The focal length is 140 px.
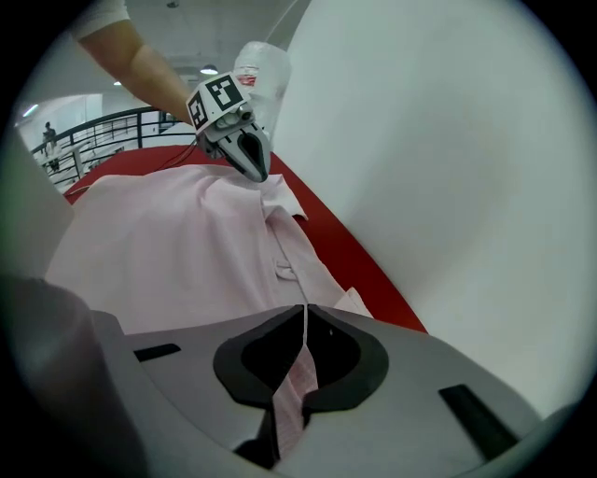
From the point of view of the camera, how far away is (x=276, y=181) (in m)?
0.34

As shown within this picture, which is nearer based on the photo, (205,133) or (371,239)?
(205,133)

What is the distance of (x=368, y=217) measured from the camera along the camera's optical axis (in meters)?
0.25

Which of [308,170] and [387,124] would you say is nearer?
[387,124]

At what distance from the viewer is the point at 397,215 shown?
0.20 meters

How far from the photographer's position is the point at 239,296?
0.13m

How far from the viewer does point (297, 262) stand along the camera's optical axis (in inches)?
7.09

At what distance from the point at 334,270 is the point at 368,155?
0.23 meters

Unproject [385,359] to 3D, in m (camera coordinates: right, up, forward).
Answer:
(0.034, -0.051, 0.043)

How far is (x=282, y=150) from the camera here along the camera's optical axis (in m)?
0.56

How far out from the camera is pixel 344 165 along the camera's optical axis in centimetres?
29.1

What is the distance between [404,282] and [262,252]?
22.5cm

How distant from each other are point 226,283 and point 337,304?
11.9 cm

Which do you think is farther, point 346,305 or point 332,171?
point 332,171

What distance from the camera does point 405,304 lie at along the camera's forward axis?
0.608 feet

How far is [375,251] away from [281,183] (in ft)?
0.91

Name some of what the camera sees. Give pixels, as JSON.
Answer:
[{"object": "shirt", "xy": [297, 383]}]

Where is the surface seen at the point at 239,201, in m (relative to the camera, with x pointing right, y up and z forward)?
(-0.111, 0.063, 0.225)
